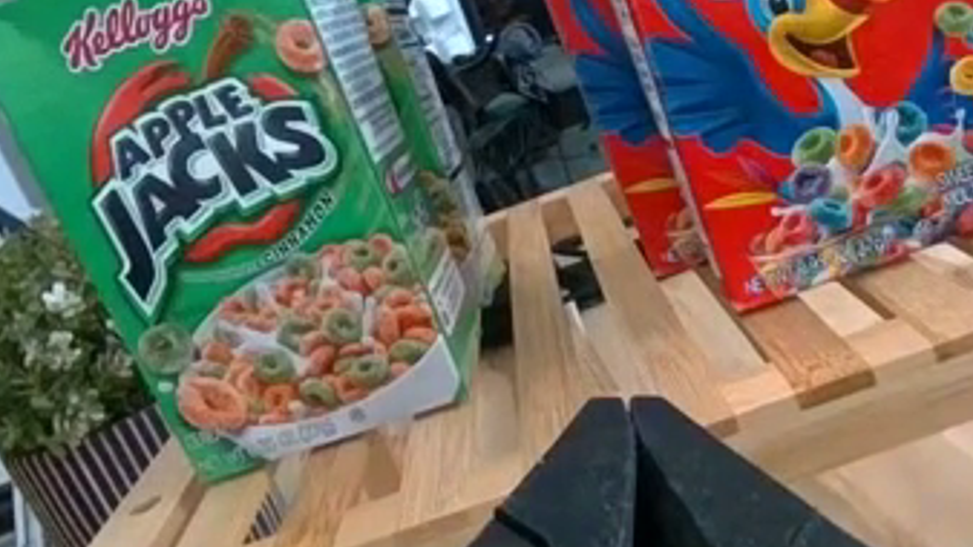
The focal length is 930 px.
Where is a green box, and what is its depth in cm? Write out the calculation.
Pixel: (174, 59)
Endpoints: (82, 255), (398, 121)
Apparent size = sqrt((398 - 82)^2 + (255 - 121)^2) = 343 px
Physical size: about 7.9 cm
Depth = focal length * physical size / apparent size = 930 * 7.9 / 343 = 21.4 cm
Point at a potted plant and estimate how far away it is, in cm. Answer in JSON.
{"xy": [33, 384], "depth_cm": 49.9}
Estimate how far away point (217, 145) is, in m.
0.206
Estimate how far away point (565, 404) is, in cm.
20.6
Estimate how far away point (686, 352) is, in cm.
21.1
